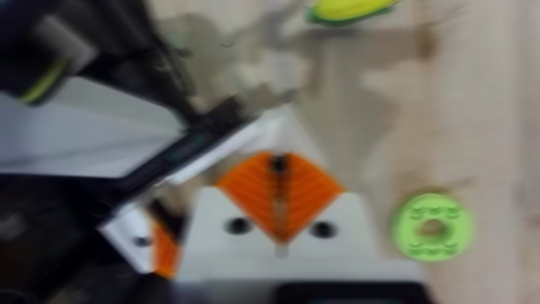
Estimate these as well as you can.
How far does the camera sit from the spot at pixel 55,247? Roughly 159.2 cm.
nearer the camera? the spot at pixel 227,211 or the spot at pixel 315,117 The spot at pixel 227,211 is closer to the camera.
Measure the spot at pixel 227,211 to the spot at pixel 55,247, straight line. Best guess: 188.5 cm.
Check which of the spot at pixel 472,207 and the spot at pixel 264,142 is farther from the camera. the spot at pixel 472,207
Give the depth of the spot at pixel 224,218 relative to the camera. 14.2 cm or so.
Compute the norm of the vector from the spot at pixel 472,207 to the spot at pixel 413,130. Just about 12.4 cm.
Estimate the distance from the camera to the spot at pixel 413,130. That's 35.8 cm.
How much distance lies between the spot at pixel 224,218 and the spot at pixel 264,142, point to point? Approximately 6.4 cm.
